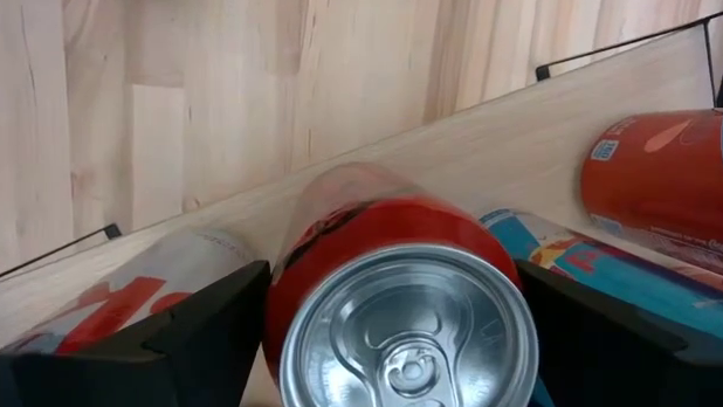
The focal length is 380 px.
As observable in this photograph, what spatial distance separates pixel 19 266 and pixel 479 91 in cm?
43.3

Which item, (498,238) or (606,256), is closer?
(606,256)

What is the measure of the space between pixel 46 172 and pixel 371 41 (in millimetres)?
296

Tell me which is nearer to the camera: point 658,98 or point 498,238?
point 498,238

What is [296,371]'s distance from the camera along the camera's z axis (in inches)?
2.88

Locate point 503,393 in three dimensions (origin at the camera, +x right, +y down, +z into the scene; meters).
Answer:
(0.029, 0.039, 0.078)

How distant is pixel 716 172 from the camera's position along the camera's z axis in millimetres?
128

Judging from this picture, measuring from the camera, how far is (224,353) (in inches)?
3.07

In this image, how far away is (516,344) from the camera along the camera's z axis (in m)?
0.078

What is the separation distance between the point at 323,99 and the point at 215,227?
0.173 metres

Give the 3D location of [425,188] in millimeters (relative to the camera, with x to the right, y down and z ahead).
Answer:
(33, -7, 195)

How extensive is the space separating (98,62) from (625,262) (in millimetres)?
371

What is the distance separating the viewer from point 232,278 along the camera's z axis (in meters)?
0.089

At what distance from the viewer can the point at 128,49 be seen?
0.302m

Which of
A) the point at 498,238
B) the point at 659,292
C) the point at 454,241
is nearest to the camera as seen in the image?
the point at 454,241

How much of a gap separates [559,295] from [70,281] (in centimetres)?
21.7

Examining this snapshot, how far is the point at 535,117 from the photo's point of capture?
194 mm

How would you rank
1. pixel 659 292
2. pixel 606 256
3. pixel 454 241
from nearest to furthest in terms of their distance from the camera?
pixel 454 241 < pixel 659 292 < pixel 606 256

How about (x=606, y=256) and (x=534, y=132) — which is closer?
(x=606, y=256)

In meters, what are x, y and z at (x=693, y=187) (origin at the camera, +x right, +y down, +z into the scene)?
(0.117, -0.006, 0.135)

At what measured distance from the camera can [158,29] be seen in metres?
0.301

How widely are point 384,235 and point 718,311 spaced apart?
0.262 ft

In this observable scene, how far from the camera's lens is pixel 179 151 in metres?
0.320
